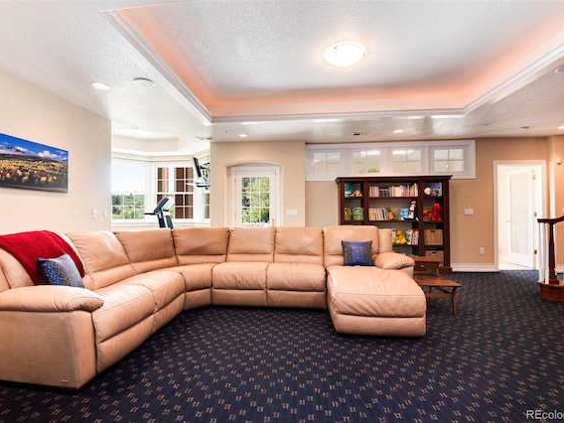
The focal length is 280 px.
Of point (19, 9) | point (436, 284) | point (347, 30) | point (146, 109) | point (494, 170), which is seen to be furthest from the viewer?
point (494, 170)

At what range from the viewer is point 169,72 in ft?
9.56

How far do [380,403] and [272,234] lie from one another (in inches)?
96.7

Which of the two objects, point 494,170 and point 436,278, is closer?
point 436,278

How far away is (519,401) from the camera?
170 cm

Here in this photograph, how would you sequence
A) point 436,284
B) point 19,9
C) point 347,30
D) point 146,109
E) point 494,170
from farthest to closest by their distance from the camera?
point 494,170, point 146,109, point 436,284, point 347,30, point 19,9

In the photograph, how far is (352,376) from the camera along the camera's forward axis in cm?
192

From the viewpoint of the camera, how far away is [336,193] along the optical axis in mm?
5681

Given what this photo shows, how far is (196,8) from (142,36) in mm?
613

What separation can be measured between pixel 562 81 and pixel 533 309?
2.56m

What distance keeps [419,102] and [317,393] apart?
157 inches

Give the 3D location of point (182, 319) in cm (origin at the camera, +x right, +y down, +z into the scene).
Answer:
(-107, 115, 295)

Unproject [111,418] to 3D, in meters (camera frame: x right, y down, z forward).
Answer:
(-0.93, 1.13, 1.49)

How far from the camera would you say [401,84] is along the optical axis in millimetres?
3689

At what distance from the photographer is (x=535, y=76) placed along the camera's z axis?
2.97 m

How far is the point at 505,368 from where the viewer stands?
206cm

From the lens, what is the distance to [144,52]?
2485 mm

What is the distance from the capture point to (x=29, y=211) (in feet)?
9.88

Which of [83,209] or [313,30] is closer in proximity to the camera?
[313,30]

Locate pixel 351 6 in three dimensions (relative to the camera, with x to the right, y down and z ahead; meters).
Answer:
(0.54, -1.62, 2.21)

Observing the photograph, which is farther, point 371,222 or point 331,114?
point 371,222

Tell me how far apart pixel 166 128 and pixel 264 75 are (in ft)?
6.74

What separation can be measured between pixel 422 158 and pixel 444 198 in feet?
2.95
